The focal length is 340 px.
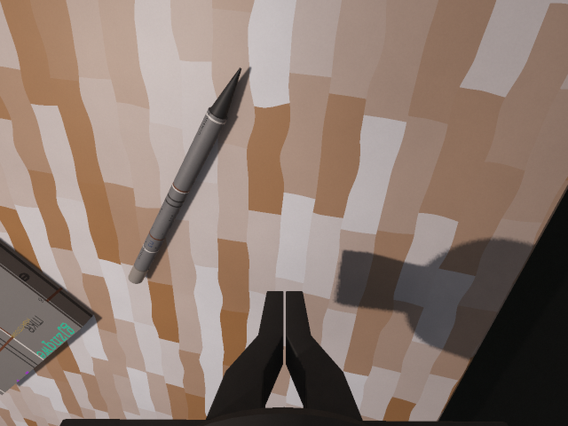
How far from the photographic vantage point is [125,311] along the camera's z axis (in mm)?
223

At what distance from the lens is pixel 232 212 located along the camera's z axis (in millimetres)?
166

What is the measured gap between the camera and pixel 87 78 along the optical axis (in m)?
0.148

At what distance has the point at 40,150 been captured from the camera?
6.78 inches

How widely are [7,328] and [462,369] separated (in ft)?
0.986

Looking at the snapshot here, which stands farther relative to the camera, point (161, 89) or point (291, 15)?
point (161, 89)

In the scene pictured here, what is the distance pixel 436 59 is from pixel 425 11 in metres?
0.016

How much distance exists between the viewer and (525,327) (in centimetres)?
70.8

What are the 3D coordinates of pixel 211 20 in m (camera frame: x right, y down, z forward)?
(-0.027, -0.072, 0.126)

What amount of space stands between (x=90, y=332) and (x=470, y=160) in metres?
0.262

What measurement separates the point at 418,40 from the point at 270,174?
7.6 cm

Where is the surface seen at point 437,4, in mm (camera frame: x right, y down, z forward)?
(50, -68, 110)

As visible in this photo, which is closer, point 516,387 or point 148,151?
point 148,151

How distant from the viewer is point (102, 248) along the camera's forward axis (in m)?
0.198

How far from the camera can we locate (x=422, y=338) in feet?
0.592

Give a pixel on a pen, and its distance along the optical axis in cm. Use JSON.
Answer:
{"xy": [185, 179], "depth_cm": 15.2}

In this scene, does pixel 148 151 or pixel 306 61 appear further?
pixel 148 151

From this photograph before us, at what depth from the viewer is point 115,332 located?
0.776 feet
